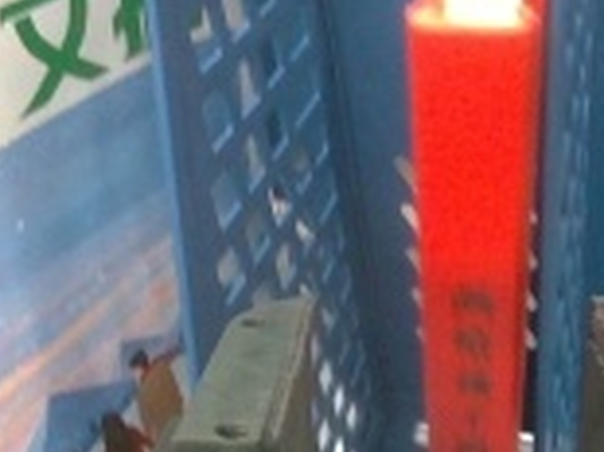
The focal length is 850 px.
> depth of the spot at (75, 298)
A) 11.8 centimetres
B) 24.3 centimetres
B)
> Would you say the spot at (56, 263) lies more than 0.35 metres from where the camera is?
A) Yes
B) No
B)
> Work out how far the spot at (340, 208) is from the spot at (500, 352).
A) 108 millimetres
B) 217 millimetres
B)
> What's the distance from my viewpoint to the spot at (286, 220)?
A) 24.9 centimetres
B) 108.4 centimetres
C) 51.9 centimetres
A)
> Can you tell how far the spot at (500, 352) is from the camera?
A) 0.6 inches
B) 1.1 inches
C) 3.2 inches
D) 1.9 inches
C)
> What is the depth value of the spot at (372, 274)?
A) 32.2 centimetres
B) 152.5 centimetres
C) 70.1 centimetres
A)
